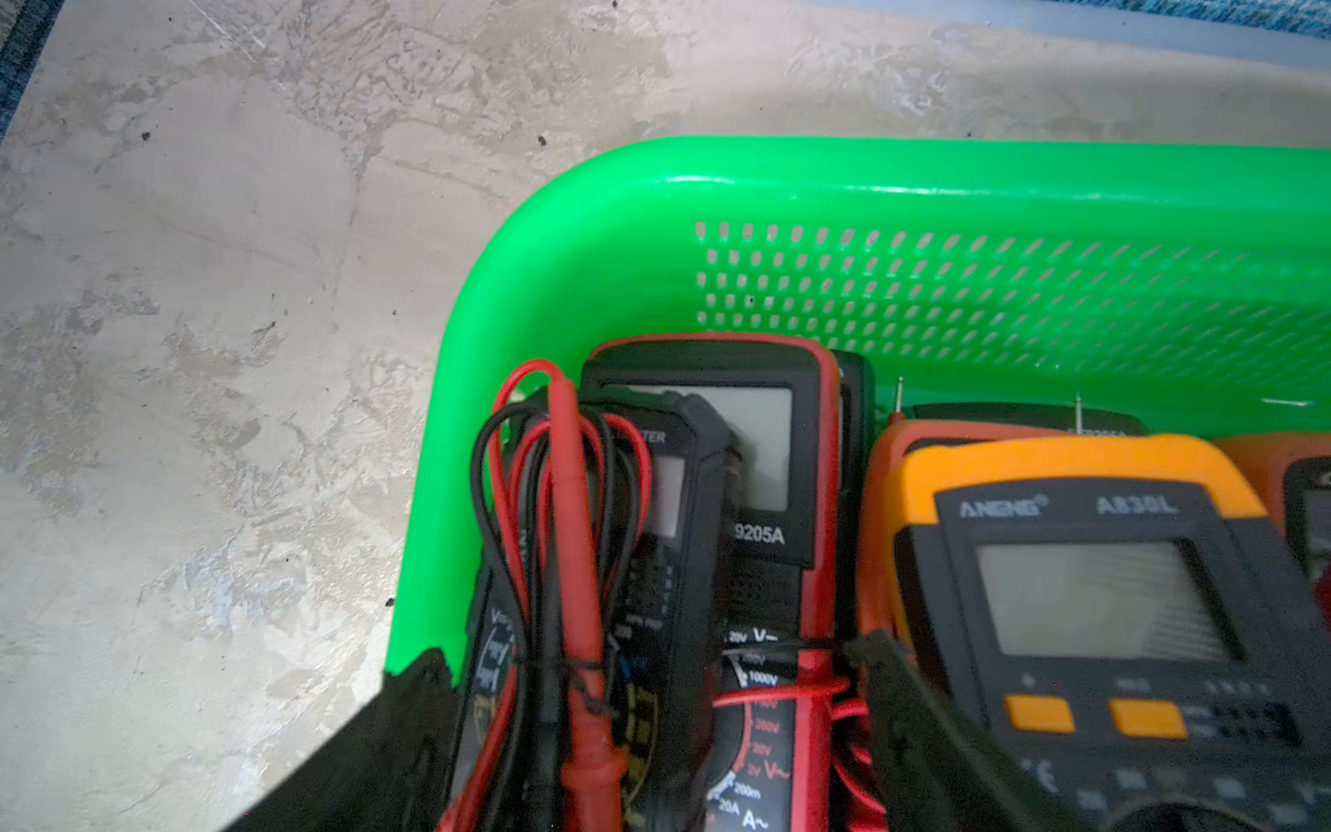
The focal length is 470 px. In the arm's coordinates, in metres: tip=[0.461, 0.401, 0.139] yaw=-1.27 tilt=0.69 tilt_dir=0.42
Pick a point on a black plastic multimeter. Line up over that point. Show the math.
Black plastic multimeter: pixel (667, 663)
Spot straight below the gripper: (663, 667)
Offset right in the image ~ 0.001 m
Offset up in the image ~ 0.001 m
Image right, in the arm's axes = (cos(yaw), sin(yaw)) = (cos(-1.27), sin(-1.27)) = (0.296, -0.955)
Image up, in the arm's axes = (-sin(yaw), cos(yaw)) = (0.955, 0.296)
Move = offset right * image right + offset up * image up = 0.001 * (0.296, -0.955) + 0.001 * (0.955, 0.296) = (0.001, -0.001) m
Goal = tip + move = (0.461, 0.401) + (0.001, -0.001) = (0.462, 0.400) m
Distance to move = sqrt(0.001**2 + (-0.001)**2) = 0.001 m
Already lined up (within 0.02 m)? 0.001 < 0.02, so yes
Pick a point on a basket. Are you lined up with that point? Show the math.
Basket: pixel (1120, 275)
Spot straight below the gripper: (663, 667)
Offset right in the image ~ 0.134 m
Offset up in the image ~ 0.098 m
Image right, in the arm's axes = (cos(yaw), sin(yaw)) = (cos(-1.27), sin(-1.27)) = (0.296, -0.955)
Image up, in the arm's axes = (-sin(yaw), cos(yaw)) = (0.955, 0.296)
Move = offset right * image right + offset up * image up = 0.134 * (0.296, -0.955) + 0.098 * (0.955, 0.296) = (0.133, -0.099) m
Goal = tip + move = (0.461, 0.401) + (0.133, -0.099) = (0.594, 0.302) m
Distance to move = sqrt(0.133**2 + (-0.099)**2) = 0.166 m
Lined up (within 0.02 m)? 0.166 >= 0.02, so no
